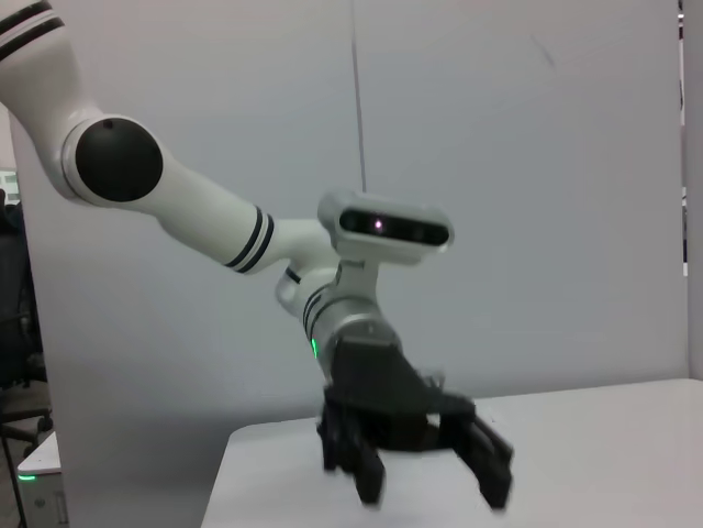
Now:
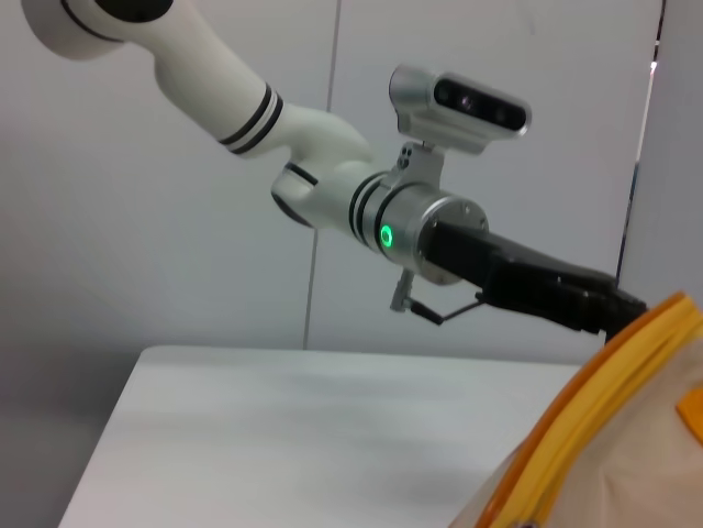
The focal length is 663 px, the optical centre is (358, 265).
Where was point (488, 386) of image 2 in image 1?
[567, 420]
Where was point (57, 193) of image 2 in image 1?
[131, 304]
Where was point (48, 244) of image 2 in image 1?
[131, 352]
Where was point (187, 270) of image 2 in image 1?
[257, 352]
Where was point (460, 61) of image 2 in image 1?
[480, 104]
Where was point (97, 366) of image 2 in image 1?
[192, 455]
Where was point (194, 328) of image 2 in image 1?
[274, 405]
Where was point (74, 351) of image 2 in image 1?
[169, 445]
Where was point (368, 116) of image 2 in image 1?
[400, 175]
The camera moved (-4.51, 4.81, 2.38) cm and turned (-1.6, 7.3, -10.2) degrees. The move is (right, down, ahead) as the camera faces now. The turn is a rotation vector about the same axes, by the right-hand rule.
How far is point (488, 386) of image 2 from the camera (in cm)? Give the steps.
In image 1: (567, 420)
Lens distortion: small
Without the rotation = (567, 420) rotated by (1.6, -7.3, 10.2) degrees = (449, 423)
Shift in x = 449 - 488 = -39 px
Pixels from centre = 449 - 358 = 91 px
Depth = (focal length * move right - pixels from centre * move ahead) / shift = (663 * (-4.51) - 91 * 2.38) / (-39) = (-2990.13 - 216.58) / (-39) = -3206.71 / (-39) = 82.2 cm
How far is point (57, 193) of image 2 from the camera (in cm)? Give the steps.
In image 1: (131, 304)
Lens distortion: small
Without the rotation = (131, 304) rotated by (1.6, -7.3, 10.2) degrees = (30, 236)
Shift in y = 236 - 193 = 43 px
Pixels from centre = 236 - 265 = -29 px
Depth = (focal length * move down - pixels from centre * move ahead) / shift = (663 * 4.81 - (-29) * 2.38) / 43 = (3189.03 - (-69.02)) / 43 = 3258.05 / 43 = 75.8 cm
